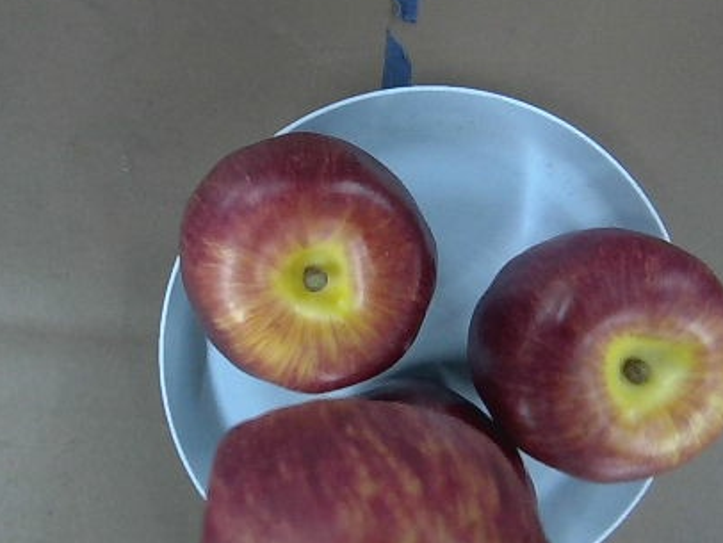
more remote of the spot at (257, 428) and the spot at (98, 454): spot at (98, 454)
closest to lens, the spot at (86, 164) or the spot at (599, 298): spot at (599, 298)
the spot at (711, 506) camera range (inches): 12.7
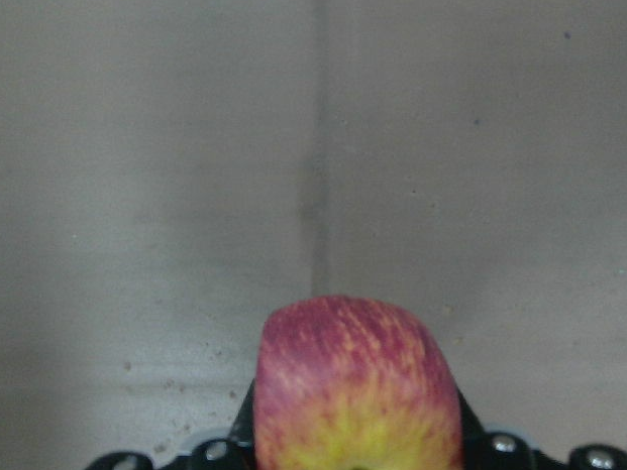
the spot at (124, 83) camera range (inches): 7.5
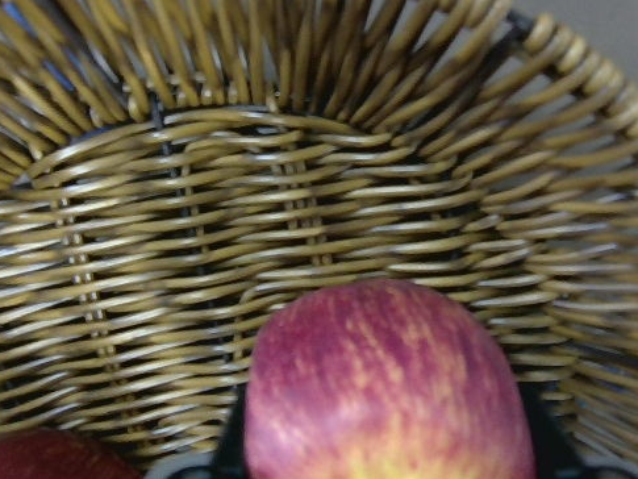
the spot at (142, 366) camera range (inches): 7.3
